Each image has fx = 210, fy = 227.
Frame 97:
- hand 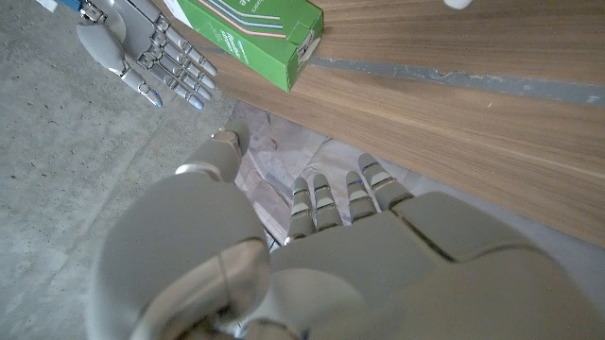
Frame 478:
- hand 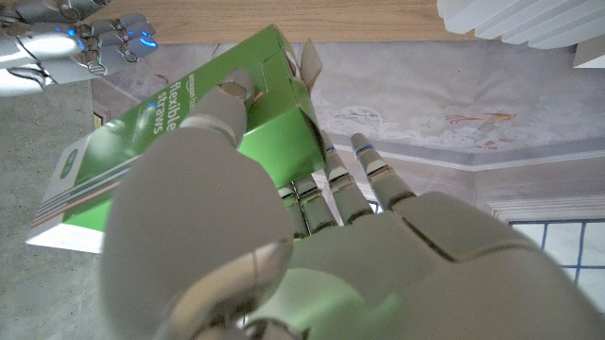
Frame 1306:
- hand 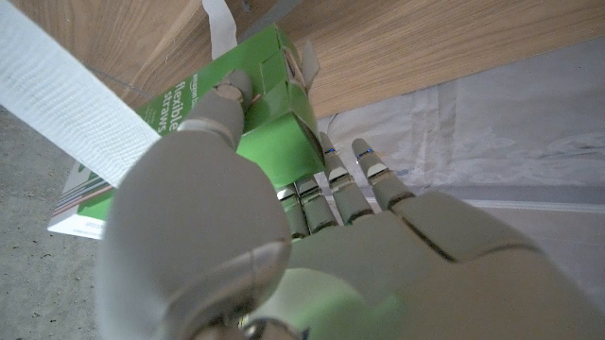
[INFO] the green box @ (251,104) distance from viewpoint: 11.2 cm
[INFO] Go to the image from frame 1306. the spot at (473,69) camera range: 34.1 cm
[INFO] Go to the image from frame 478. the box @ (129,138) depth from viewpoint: 14.7 cm
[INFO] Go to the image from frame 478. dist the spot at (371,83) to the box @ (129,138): 42.3 cm
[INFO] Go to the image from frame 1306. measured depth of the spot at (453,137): 34.2 cm
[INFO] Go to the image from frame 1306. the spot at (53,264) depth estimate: 55.5 cm
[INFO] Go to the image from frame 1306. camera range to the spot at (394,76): 37.9 cm
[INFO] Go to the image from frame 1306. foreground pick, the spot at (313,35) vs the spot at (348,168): The spot at (313,35)
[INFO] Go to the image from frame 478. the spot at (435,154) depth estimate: 40.9 cm
